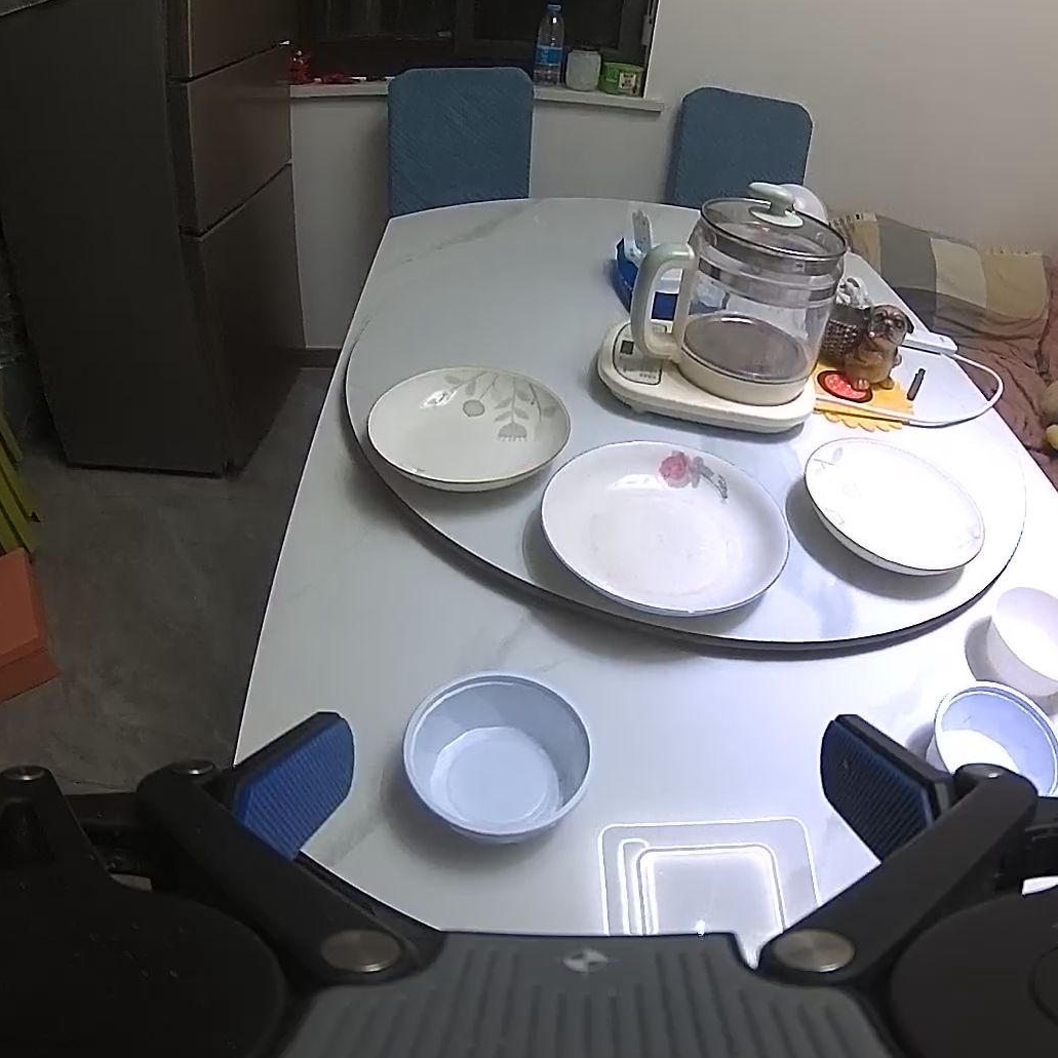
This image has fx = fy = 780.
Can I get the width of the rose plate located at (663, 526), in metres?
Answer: 0.207 metres.
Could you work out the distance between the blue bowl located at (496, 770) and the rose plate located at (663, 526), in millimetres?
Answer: 253 millimetres.
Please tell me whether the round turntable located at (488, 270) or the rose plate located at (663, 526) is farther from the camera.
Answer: The round turntable.
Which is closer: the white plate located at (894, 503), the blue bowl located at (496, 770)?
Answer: The blue bowl.
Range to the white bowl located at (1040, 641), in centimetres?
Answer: 65.3 centimetres.
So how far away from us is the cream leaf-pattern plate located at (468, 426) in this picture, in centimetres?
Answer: 77.6 centimetres.
